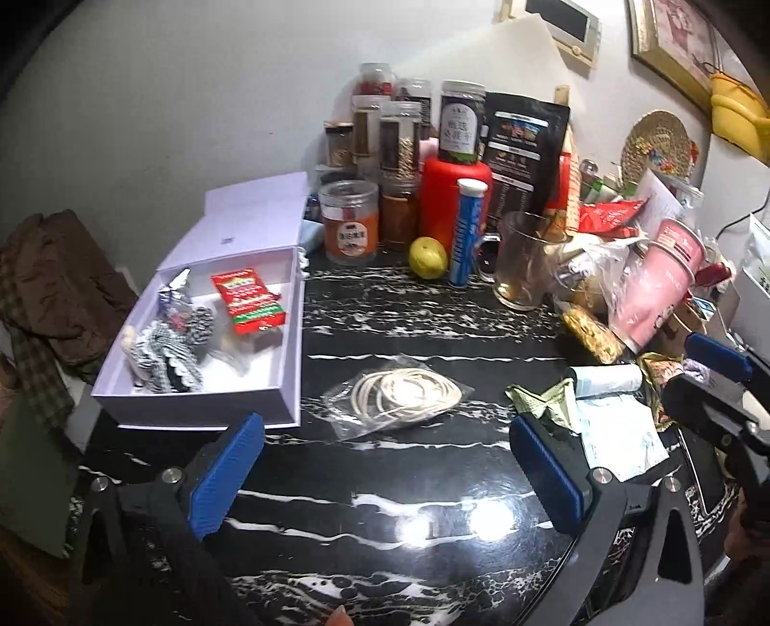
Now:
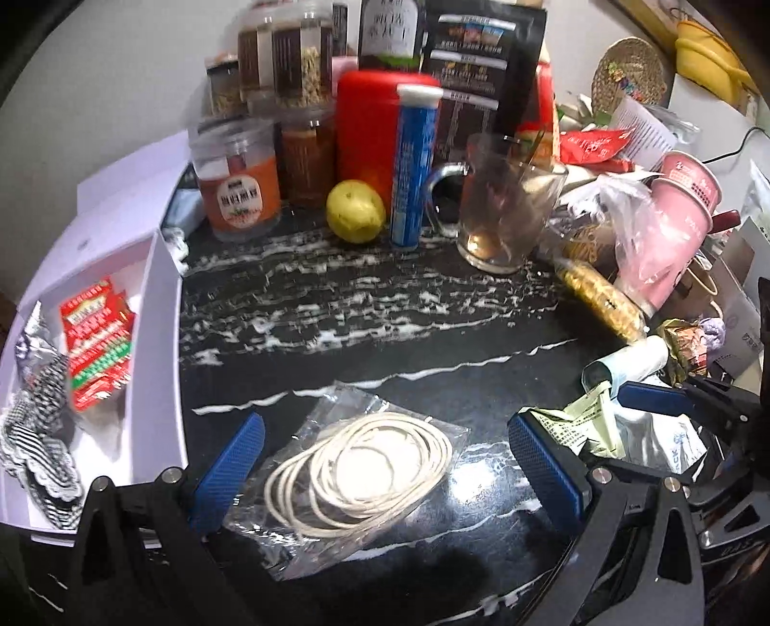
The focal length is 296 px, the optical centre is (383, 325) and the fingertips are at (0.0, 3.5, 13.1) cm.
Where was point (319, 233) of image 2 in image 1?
[402, 269]
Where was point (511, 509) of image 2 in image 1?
[492, 443]
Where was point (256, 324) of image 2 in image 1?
[356, 316]
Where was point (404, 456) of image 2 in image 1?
[432, 392]
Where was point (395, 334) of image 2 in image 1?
[441, 335]
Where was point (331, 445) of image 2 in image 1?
[394, 374]
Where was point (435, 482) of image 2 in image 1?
[447, 410]
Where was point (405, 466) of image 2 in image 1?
[432, 397]
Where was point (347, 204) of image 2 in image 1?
[422, 252]
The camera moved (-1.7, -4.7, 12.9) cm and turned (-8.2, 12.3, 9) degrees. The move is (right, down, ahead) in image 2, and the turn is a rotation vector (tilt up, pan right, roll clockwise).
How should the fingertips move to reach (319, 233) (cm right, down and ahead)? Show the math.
In image 1: (402, 269)
Lens distortion: small
With the camera's turn undone = (402, 269) rotated by (8.2, -12.3, -9) degrees = (325, 225)
Parallax in y = 225 - 233 = -8 px, too small to triangulate
Depth ~ 27.7 cm
Right of the camera ~ -6.3 cm
Down from the camera ~ -9.1 cm
Offset = (right, down, depth) - fingertips = (-6.3, -9.1, 27.7) - (0.0, 3.5, 13.1) = (-6.3, -12.6, 14.6) cm
Would closing now pinch that exact spot? no
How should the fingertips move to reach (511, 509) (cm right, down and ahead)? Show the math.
In image 1: (492, 443)
Lens distortion: too large to triangulate
Depth ~ 13.2 cm
Right of the camera ~ 7.2 cm
Down from the camera ~ 10.4 cm
Offset = (right, down, depth) - fingertips = (7.2, 10.4, 13.2) - (0.0, 3.5, 13.1) = (7.2, 6.9, 0.1) cm
Would closing now pinch that exact spot? no
